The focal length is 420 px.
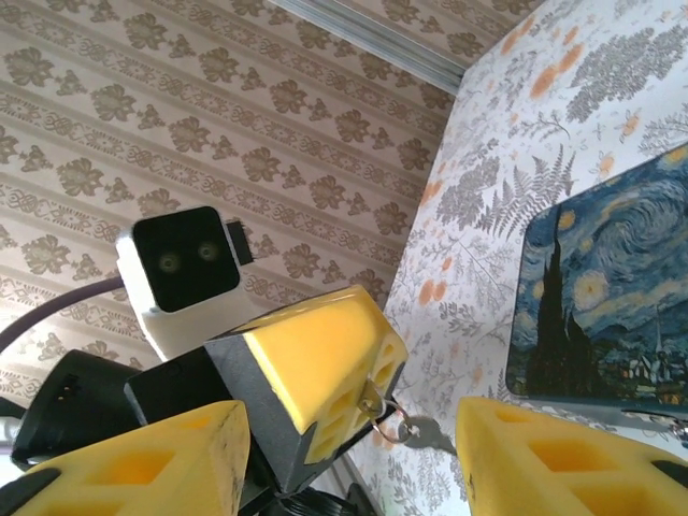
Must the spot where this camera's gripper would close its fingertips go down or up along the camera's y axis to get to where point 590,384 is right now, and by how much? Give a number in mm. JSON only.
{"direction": "down", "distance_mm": 27}

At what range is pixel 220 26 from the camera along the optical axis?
0.771 meters

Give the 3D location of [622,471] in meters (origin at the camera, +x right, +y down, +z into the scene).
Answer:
(0.040, 0.031, 0.061)

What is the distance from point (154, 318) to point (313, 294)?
62.2cm

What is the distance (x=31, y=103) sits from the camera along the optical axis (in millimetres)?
694

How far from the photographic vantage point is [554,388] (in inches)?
8.88

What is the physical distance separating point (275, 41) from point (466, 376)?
695 millimetres

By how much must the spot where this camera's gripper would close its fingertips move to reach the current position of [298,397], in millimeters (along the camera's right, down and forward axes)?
(-15, 5, 27)

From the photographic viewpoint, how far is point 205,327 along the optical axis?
18.6 centimetres

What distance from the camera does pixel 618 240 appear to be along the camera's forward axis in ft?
0.723

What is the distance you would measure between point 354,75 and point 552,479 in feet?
2.831

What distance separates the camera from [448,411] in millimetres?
442

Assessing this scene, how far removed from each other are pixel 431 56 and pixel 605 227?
0.708m

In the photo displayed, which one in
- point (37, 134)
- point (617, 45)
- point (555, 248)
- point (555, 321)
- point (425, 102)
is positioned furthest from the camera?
point (425, 102)

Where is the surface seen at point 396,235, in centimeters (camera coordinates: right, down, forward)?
(9.8, -4.3, 84.0)

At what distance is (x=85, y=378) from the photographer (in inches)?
8.23

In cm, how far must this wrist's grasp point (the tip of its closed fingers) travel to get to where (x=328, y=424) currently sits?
3.9

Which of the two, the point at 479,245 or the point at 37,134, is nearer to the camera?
the point at 479,245

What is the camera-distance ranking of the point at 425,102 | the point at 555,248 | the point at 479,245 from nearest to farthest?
the point at 555,248, the point at 479,245, the point at 425,102

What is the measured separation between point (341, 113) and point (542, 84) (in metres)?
0.410

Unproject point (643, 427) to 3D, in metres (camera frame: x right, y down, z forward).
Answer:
(0.175, 0.100, 0.245)

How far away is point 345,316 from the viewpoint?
12.2cm

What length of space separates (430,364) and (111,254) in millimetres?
566

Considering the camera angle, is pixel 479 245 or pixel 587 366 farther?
pixel 479 245

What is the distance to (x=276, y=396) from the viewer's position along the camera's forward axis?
125mm

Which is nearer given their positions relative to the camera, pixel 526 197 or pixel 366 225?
pixel 526 197

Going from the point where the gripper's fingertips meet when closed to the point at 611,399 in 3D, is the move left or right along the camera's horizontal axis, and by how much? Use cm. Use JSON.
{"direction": "right", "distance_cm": 12.1}
